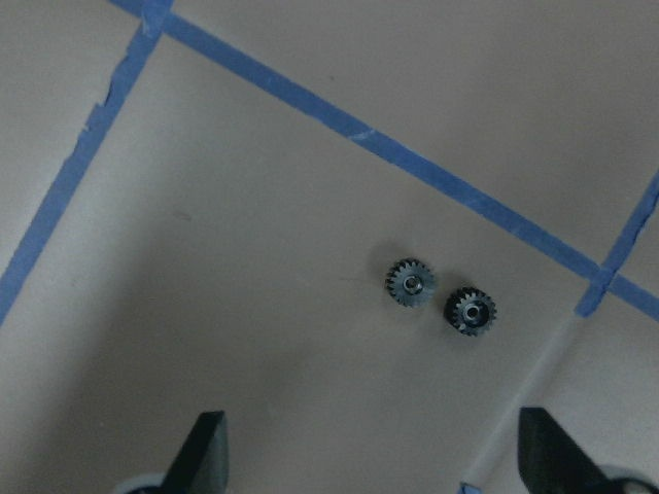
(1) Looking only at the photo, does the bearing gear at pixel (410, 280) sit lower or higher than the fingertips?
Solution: Higher.
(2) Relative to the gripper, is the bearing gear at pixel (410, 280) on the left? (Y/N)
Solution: N.
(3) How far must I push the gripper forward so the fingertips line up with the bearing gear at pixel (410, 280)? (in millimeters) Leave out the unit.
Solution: 68
